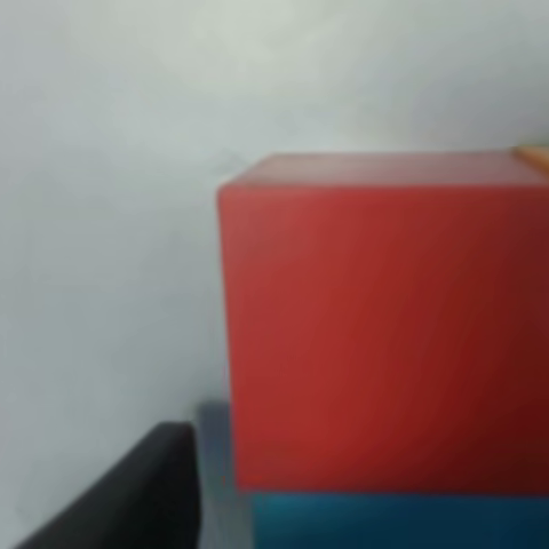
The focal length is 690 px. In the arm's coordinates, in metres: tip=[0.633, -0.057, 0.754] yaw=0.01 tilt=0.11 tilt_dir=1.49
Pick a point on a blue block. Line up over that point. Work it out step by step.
Blue block: at (291, 520)
Where the gripper would land: (359, 455)
Offset right in the image ~ -0.011 m
Offset up in the image ~ 0.003 m
Image right, in the arm's axes = (cos(yaw), sin(yaw)) = (cos(0.01), sin(0.01)) = (1.000, 0.010)
Image up, in the arm's axes = (-sin(yaw), cos(yaw)) = (-0.010, 1.000)
Move = offset right * image right + offset up * image up = -0.011 * (1.000, 0.010) + 0.003 * (-0.010, 1.000) = (-0.011, 0.003) m
Goal = tip + move = (0.633, -0.057) + (-0.011, 0.003) = (0.622, -0.054) m
Distance to move = sqrt((-0.011)**2 + 0.003**2) = 0.011 m
Lined up before the move (within 0.02 m)? 0.011 < 0.02, so yes
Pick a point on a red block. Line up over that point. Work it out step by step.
Red block: at (397, 283)
Where the gripper would land: (359, 455)
Offset right in the image ~ 0.003 m
Offset up in the image ~ 0.038 m
Image right, in the arm's axes = (cos(yaw), sin(yaw)) = (cos(0.01), sin(0.01)) = (1.000, 0.010)
Image up, in the arm's axes = (-sin(yaw), cos(yaw)) = (-0.010, 1.000)
Move = offset right * image right + offset up * image up = 0.003 * (1.000, 0.010) + 0.038 * (-0.010, 1.000) = (0.003, 0.038) m
Goal = tip + move = (0.633, -0.057) + (0.003, 0.038) = (0.636, -0.019) m
Distance to move = sqrt(0.003**2 + 0.038**2) = 0.038 m
Lined up before the move (within 0.02 m)? 0.038 >= 0.02, so no
